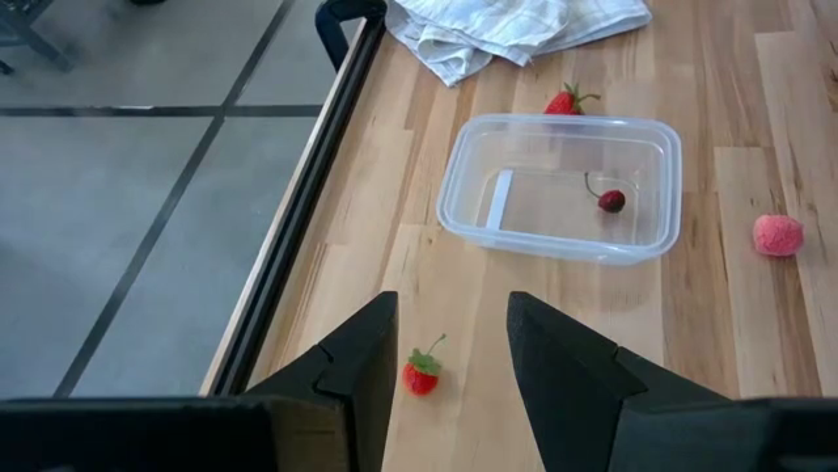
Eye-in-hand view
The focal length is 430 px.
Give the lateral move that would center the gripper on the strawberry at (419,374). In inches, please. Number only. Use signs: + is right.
-0.5

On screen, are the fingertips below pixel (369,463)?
no

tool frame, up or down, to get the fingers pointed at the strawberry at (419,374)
down

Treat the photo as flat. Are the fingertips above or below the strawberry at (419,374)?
above

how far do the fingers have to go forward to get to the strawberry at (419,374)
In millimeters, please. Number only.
166

